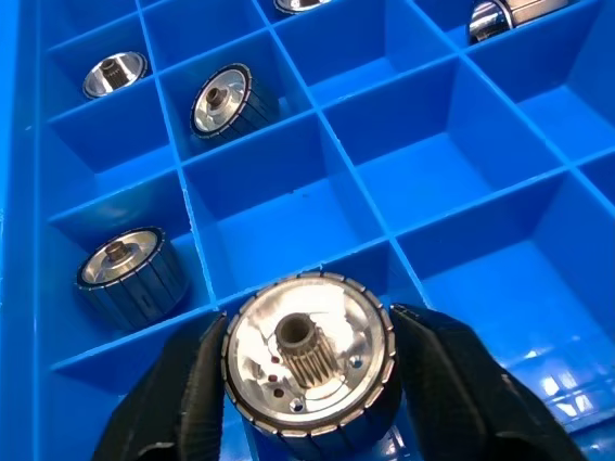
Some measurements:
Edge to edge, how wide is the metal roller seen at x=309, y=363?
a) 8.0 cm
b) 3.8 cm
b
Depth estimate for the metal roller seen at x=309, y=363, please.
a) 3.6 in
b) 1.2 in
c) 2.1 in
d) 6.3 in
a
